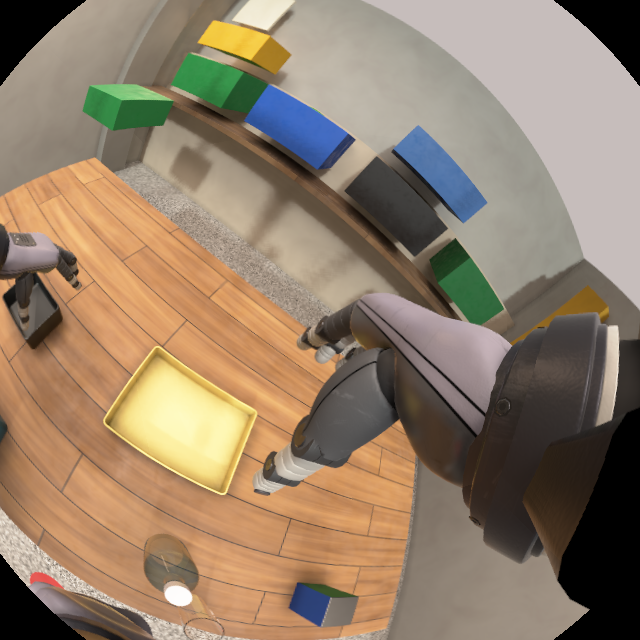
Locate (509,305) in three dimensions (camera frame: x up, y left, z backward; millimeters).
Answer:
(157, -2051, -2013)

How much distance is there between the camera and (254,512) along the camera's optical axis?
0.371 m

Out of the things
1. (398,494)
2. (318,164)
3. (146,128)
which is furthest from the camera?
(146,128)

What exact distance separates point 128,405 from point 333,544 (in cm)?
56.6

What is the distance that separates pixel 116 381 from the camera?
13.58 inches

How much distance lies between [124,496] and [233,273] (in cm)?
66.7

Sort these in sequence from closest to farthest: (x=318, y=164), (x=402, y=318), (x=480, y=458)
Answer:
(x=480, y=458)
(x=402, y=318)
(x=318, y=164)

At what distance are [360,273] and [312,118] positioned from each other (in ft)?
4.555

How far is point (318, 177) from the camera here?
168.9 cm

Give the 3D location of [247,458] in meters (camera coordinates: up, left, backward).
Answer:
(-0.299, 0.157, -0.440)

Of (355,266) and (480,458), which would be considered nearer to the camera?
(480,458)

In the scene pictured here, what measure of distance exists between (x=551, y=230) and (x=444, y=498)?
2.666m

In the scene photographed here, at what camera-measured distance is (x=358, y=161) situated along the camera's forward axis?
1.538 meters

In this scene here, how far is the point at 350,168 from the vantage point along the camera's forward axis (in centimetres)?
158.7

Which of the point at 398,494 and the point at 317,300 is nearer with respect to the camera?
the point at 398,494

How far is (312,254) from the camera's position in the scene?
7.015 ft

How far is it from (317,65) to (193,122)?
4.096 ft

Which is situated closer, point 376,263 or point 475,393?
point 475,393

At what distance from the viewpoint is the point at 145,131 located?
1517mm

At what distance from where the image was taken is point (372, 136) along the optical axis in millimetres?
1491

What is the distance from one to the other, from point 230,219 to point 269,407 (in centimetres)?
209.7

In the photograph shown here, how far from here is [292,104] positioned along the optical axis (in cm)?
100.3

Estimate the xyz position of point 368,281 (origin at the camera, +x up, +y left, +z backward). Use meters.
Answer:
(0.357, -0.450, -2.166)
